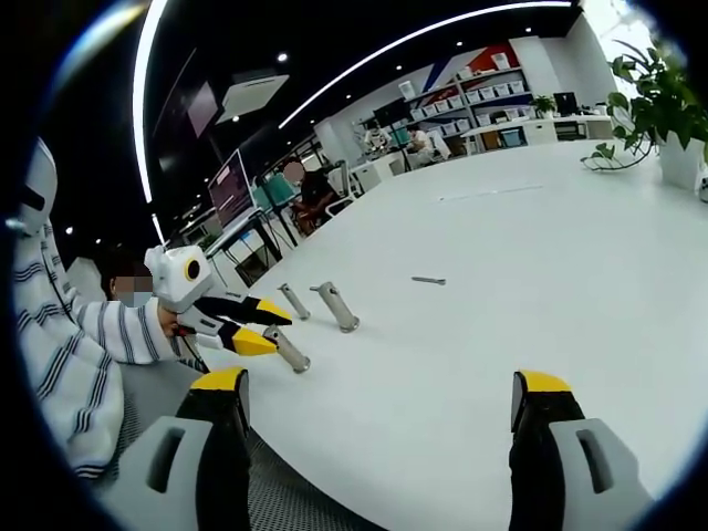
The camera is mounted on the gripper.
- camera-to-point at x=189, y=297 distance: 21.5 cm
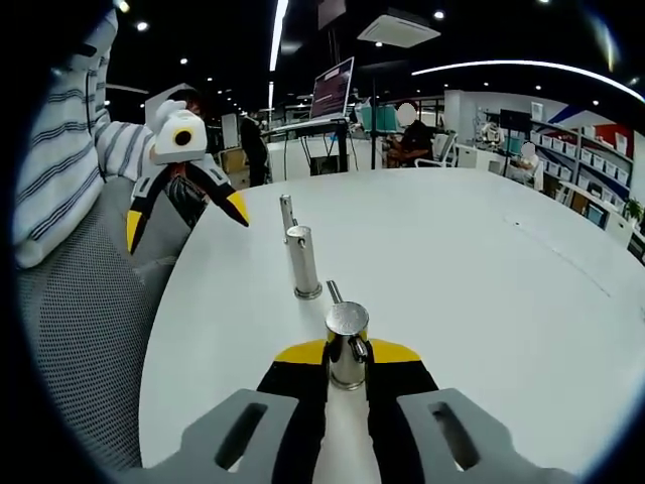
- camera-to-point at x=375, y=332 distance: 15.3 cm
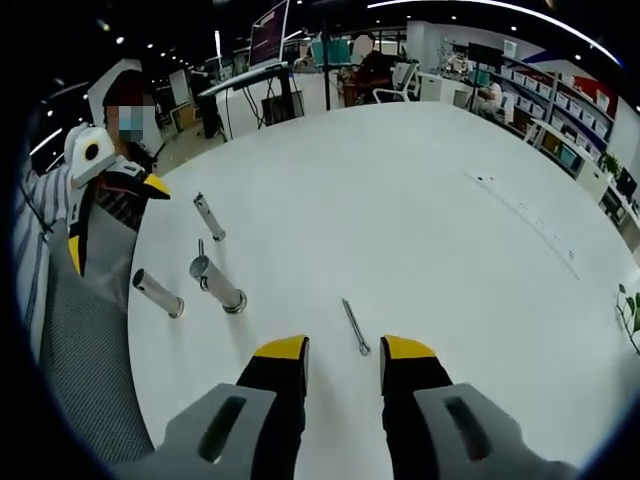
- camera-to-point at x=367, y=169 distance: 31.5 cm
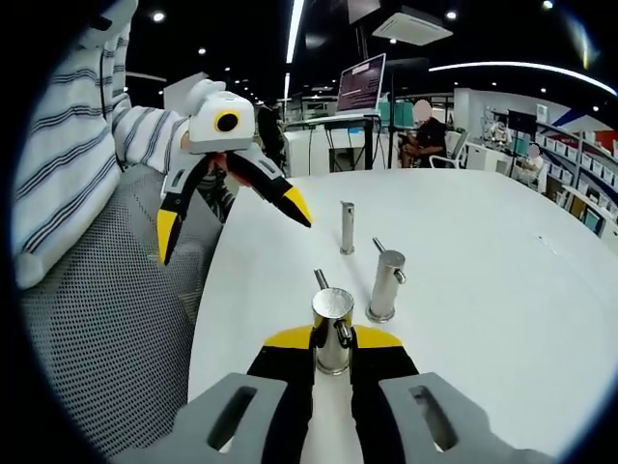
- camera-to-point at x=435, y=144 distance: 179.0 cm
